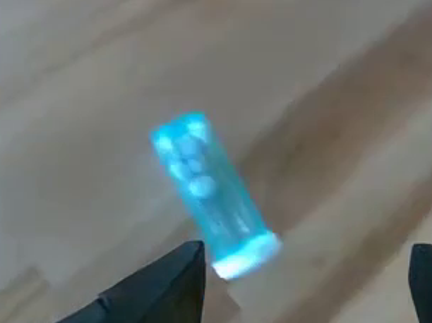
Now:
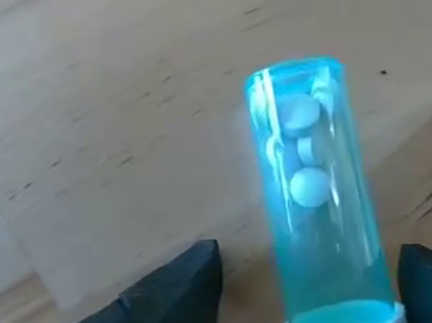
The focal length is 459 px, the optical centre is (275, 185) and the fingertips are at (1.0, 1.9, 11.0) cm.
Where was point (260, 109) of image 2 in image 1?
[163, 148]
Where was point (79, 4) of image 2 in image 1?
[37, 101]
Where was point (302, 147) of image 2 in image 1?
[192, 164]
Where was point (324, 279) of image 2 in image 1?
[228, 230]
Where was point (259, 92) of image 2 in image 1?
[161, 140]
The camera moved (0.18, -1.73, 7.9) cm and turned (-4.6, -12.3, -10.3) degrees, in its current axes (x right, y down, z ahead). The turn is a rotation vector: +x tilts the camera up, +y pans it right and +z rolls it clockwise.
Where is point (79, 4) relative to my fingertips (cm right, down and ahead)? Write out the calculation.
Match in image 1: (37, 101)
Lens distortion: small
Without the rotation = (37, 101) rotated by (4.6, 12.3, 10.3) degrees = (168, 40)
Shift in x = 168 - 79 = 89 px
Pixels from centre = 168 - 275 = -107 px
Depth = (focal length * move right - pixels from centre * move ahead) / shift = (459 * 0.18 - (-107) * 7.9) / 89 = (82.62 - (-845.3)) / 89 = 927.92 / 89 = 10.4 cm
Right of the camera = (x - centre x) * depth / focal length = (79 - 275) * 10.4 / 459 = -4.4 cm
Down from the camera = (y - centre y) * depth / focal length = (4 - 185) * 10.4 / 459 = -4.1 cm
Offset = (right, down, depth) - fingertips = (-4.4, -4.1, 10.4) - (1.0, 1.9, 11.0) = (-5.4, -6.0, -0.6) cm
Would the fingertips close on that exact spot? no
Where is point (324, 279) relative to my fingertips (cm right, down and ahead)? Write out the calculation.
Match in image 1: (228, 230)
Lens distortion: small
Without the rotation = (228, 230) rotated by (4.6, 12.3, 10.3) degrees = (322, 193)
Shift in y = 193 - 279 = -86 px
Pixels from centre = 193 - 185 = 8 px
Depth = (focal length * move down - pixels from centre * move ahead) / shift = (459 * (-1.73) - 8 * 7.9) / (-86) = (-794.07 - 63.2) / (-86) = -857.27 / (-86) = 10.0 cm
Right of the camera = (x - centre x) * depth / focal length = (324 - 275) * 10.0 / 459 = 1.1 cm
Down from the camera = (y - centre y) * depth / focal length = (279 - 185) * 10.0 / 459 = 2.0 cm
Offset = (right, down, depth) - fingertips = (1.1, 2.0, 10.0) - (1.0, 1.9, 11.0) = (0.1, 0.1, -1.0) cm
Would the fingertips close on that exact spot? yes
